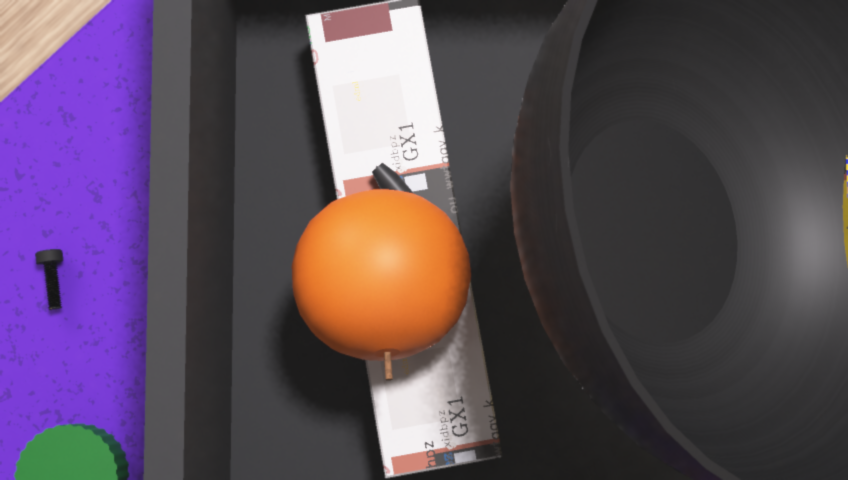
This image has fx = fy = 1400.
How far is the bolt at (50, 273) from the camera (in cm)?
59.3
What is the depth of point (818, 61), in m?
0.50
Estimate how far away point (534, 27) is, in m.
0.61
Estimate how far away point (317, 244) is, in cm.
49.8
